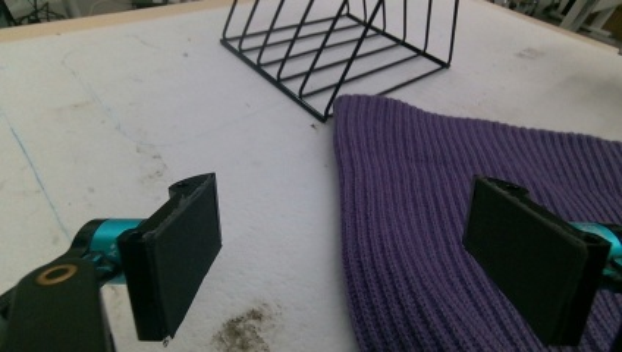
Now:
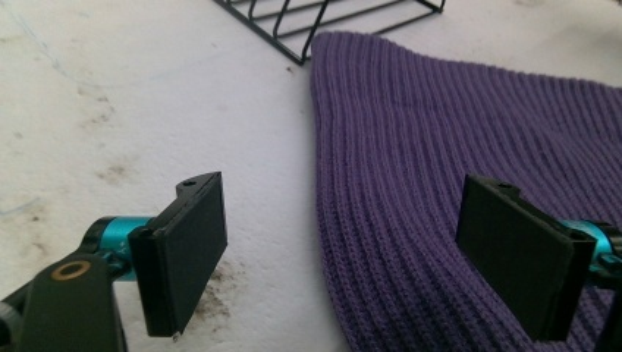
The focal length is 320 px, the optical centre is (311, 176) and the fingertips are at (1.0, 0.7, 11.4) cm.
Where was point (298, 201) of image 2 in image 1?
[325, 249]
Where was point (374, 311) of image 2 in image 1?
[395, 350]
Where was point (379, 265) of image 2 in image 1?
[398, 310]
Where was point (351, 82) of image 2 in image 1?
[369, 141]
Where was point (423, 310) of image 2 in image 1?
[437, 350]
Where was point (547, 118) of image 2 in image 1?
[548, 170]
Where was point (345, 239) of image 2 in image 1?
[368, 286]
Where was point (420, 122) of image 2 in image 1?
[431, 177]
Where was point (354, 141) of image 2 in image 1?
[373, 197]
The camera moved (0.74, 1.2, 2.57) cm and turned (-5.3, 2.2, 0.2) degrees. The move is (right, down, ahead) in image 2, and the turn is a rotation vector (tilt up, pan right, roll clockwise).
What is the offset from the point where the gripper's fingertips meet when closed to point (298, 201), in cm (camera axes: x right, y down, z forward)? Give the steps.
Same point in image 1: (325, 249)
Lens distortion: small
With the camera's turn undone = (325, 249) rotated by (5.3, -2.2, -0.2) degrees = (313, 218)
Shift in y = 218 - 201 = 17 px
Pixels from centre = 218 - 176 = 42 px
Depth = (focal length · move down - pixels from centre · move ahead) / shift = (320 · 1.2 - 42 · 2.57) / 17 = (384 - 107.94) / 17 = 276.06 / 17 = 16.2 cm
Right of the camera = (x - centre x) · depth / focal length = (298 - 311) · 16.2 / 320 = -0.7 cm
Down from the camera = (y - centre y) · depth / focal length = (201 - 176) · 16.2 / 320 = 1.3 cm
From the fingertips = (right, down, depth) - fingertips = (-0.7, 1.3, 16.2) - (1.0, 0.7, 11.4) = (-1.7, 0.6, 4.8) cm
Would the fingertips close on that exact spot? no
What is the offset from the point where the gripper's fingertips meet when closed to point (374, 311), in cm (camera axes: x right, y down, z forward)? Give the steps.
Same point in image 1: (395, 350)
Lens distortion: small
With the camera's turn undone = (395, 350) rotated by (5.3, -2.2, -0.2) degrees = (379, 312)
Shift in x = 379 - 374 = 5 px, too small to triangulate
Depth ≈ 10.2 cm
Right of the camera = (x - centre x) · depth / focal length = (374 - 311) · 10.2 / 320 = 2.0 cm
Down from the camera = (y - centre y) · depth / focal length = (311 - 176) · 10.2 / 320 = 4.3 cm
From the fingertips = (right, down, depth) - fingertips = (2.0, 4.3, 10.2) - (1.0, 0.7, 11.4) = (1.0, 3.6, -1.2) cm
Would the fingertips close on that exact spot? no
